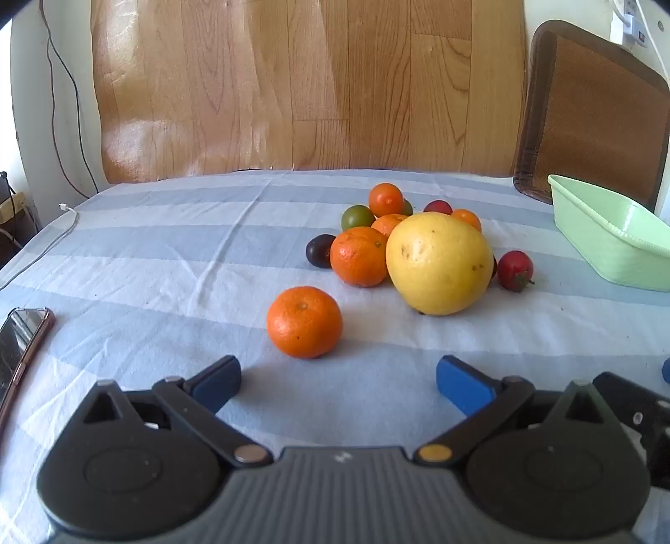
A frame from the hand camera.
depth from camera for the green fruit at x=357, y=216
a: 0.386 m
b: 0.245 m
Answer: b: 0.245 m
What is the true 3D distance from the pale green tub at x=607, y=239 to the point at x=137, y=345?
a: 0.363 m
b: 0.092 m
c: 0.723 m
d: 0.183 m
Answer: a: 0.363 m
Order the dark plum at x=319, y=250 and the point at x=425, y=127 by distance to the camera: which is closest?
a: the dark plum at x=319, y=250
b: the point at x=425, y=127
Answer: a: the dark plum at x=319, y=250
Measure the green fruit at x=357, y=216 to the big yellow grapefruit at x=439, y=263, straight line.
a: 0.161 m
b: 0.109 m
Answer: b: 0.109 m
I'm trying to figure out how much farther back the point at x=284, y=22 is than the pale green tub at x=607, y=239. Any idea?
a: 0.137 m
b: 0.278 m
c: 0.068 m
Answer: a: 0.137 m
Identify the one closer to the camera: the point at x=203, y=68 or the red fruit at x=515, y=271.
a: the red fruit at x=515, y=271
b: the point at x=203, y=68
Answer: a: the red fruit at x=515, y=271
